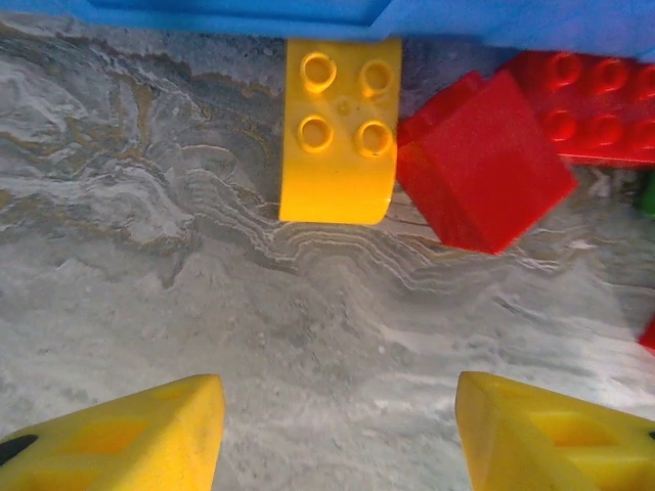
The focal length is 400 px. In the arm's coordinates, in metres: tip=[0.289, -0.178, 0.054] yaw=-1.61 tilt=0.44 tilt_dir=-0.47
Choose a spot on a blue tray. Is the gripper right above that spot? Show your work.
Blue tray: pixel (235, 18)
Where the gripper would land: (314, 346)
Offset right in the image ≈ -0.023 m
Offset up in the image ≈ 0.089 m
Image right, in the arm's axes = (cos(yaw), sin(yaw)) = (cos(-1.61), sin(-1.61)) = (-0.039, -0.999)
Image up, in the arm's axes = (-sin(yaw), cos(yaw)) = (0.999, -0.039)
Move = offset right × image right + offset up × image up = -0.023 × (-0.039, -0.999) + 0.089 × (0.999, -0.039) = (0.090, 0.020) m
Target = tip + move = (0.289, -0.178) + (0.090, 0.020) = (0.379, -0.158) m
Length of the move = √(0.090² + 0.020²) = 0.092 m
Lined up (within 0.02 m)? 0.092 ≥ 0.02, so no
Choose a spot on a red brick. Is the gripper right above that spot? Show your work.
Red brick: pixel (481, 164)
Where the gripper would land: (314, 346)
Offset right in the image ≈ 0.040 m
Offset up in the image ≈ 0.056 m
Image right, in the arm's axes = (cos(yaw), sin(yaw)) = (cos(-1.61), sin(-1.61)) = (-0.039, -0.999)
Image up, in the arm's axes = (-sin(yaw), cos(yaw)) = (0.999, -0.039)
Move = offset right × image right + offset up × image up = 0.040 × (-0.039, -0.999) + 0.056 × (0.999, -0.039) = (0.054, -0.042) m
Target = tip + move = (0.289, -0.178) + (0.054, -0.042) = (0.343, -0.220) m
Length of the move = √(0.054² + (-0.042)²) = 0.068 m
Lined up (within 0.02 m)? 0.068 ≥ 0.02, so no
